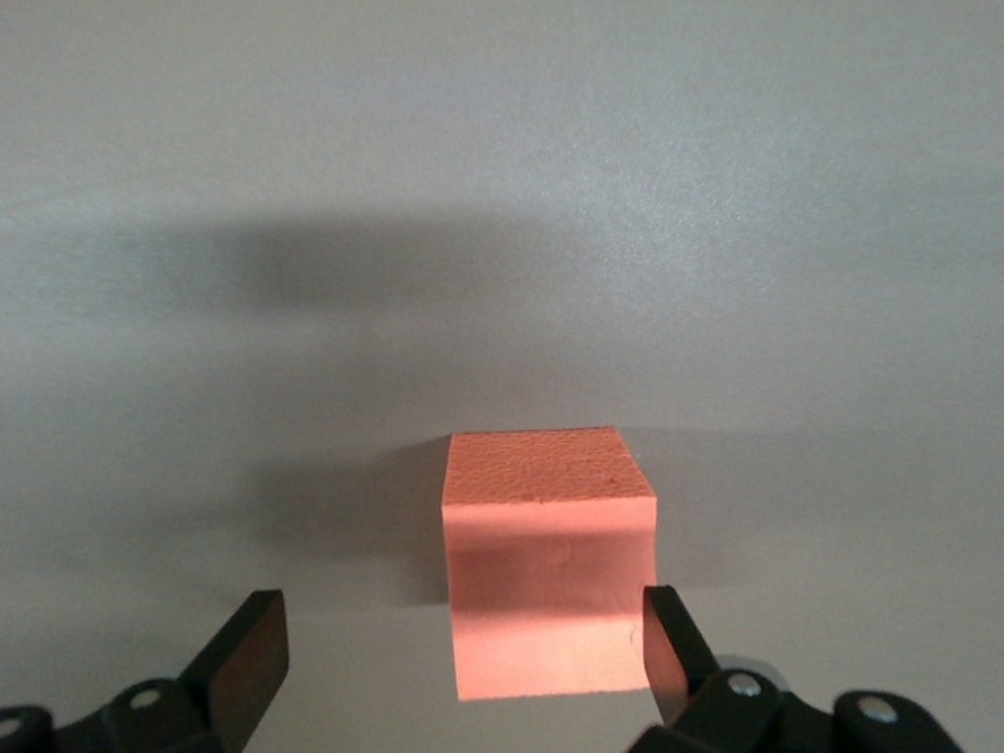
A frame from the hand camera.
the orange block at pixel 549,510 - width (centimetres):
5.8
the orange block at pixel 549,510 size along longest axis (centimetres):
8.4
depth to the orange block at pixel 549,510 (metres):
0.169
